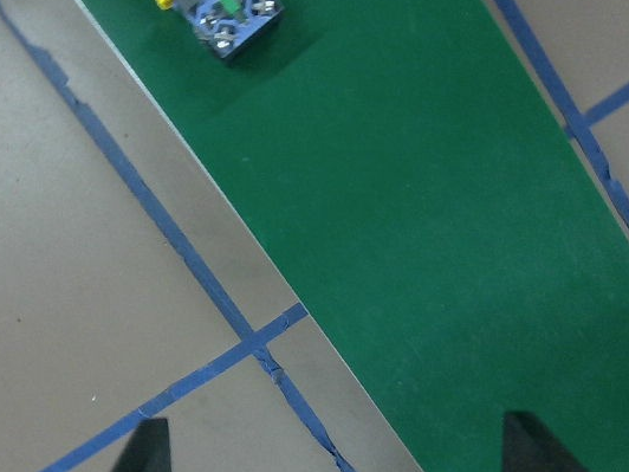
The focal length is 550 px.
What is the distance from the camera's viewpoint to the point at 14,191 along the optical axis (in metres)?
0.314

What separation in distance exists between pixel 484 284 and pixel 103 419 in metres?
0.246

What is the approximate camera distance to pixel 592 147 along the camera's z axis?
335mm

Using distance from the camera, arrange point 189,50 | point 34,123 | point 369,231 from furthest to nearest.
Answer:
point 34,123 → point 369,231 → point 189,50

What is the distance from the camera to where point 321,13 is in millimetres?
242

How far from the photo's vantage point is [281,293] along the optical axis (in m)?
0.337

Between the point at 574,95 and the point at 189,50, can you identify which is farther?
the point at 574,95

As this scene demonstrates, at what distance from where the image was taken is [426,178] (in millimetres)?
258

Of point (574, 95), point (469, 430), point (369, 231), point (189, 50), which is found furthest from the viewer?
point (574, 95)

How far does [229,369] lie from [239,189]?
0.141 meters

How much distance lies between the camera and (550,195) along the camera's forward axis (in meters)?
0.264

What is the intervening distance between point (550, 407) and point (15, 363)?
30.8 cm

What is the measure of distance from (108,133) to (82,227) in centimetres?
5.9

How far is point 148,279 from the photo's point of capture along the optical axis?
0.330 m

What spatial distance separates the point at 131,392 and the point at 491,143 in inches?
10.10

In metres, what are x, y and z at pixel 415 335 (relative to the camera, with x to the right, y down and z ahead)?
(0.049, 0.049, 0.271)

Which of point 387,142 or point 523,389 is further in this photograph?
point 523,389

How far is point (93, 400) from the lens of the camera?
1.117ft

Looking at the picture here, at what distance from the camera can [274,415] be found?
0.351 m

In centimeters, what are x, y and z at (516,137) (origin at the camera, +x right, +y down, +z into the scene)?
(9.4, -4.6, 25.9)

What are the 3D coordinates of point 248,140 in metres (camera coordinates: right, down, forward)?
(-0.030, -0.044, 0.249)

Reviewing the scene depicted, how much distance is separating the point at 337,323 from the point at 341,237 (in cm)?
4.2

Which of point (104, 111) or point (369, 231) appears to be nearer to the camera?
point (369, 231)
